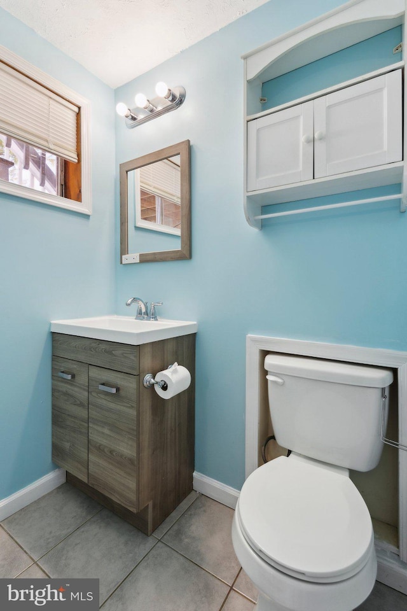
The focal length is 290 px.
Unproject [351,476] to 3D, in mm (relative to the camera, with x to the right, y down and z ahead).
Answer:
(658, 760, 1279)

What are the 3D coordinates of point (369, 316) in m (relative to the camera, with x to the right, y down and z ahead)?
(0.66, 0.04, 1.15)

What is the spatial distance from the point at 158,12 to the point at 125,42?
0.87ft

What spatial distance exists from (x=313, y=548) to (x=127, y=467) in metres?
0.80

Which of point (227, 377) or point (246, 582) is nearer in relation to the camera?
point (246, 582)

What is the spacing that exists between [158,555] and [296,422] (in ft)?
2.65

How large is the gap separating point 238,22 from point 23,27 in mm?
1099

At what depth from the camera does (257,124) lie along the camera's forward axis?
47.6 inches

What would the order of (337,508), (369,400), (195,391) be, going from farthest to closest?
(195,391) > (369,400) > (337,508)

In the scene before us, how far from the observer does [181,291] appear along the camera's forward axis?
166 cm

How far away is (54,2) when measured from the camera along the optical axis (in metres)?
1.37

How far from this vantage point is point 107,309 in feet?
6.38

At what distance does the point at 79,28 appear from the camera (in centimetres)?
151

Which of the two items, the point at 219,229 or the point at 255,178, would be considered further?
the point at 219,229

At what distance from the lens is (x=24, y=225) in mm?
1488

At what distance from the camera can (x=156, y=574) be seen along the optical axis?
1.13m

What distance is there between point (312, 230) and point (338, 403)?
0.72 metres

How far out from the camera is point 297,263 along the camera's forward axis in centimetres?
130

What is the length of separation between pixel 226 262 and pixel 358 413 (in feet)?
2.90

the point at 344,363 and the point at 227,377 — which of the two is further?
the point at 227,377

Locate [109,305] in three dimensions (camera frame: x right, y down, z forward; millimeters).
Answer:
(-644, 2, 1959)

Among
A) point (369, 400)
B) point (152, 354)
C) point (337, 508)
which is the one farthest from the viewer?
point (152, 354)

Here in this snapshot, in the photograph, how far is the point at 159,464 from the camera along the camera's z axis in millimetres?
1352
